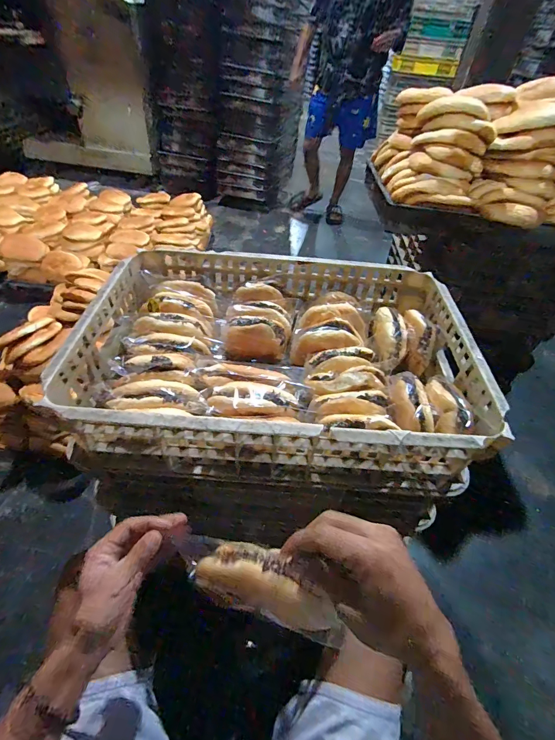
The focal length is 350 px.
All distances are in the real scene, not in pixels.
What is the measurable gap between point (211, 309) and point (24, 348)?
2.216 ft

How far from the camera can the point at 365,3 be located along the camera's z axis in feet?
6.041

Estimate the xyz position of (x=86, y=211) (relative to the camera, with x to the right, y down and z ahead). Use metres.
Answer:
(-1.009, -0.839, 1.859)

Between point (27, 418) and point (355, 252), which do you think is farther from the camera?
point (355, 252)

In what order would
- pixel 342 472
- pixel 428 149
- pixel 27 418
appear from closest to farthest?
1. pixel 342 472
2. pixel 428 149
3. pixel 27 418

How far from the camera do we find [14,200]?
1.883 meters

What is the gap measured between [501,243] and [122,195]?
196.4 cm

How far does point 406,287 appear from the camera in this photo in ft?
2.449

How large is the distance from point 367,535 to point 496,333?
1058 millimetres

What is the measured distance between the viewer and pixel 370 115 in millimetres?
2132

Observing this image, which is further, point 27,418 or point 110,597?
point 27,418

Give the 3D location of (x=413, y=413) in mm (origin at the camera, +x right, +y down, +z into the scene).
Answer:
(198, 63, 515)

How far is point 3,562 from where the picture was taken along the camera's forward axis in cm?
87.4

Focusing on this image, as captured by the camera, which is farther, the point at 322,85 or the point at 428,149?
the point at 322,85

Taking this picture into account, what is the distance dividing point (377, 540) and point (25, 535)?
3.328ft

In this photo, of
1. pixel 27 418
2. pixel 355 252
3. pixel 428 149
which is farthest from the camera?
pixel 355 252

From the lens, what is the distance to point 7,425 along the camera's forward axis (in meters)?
1.032

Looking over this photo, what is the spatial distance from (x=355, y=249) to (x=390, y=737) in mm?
2435

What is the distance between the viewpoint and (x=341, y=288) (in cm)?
73.5

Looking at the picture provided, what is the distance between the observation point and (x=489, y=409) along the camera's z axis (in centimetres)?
49.4

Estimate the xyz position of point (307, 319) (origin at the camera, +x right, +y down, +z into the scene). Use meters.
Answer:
(0.058, -0.099, 0.687)

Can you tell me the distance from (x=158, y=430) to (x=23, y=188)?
223.6cm

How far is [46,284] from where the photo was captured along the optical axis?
1.645m
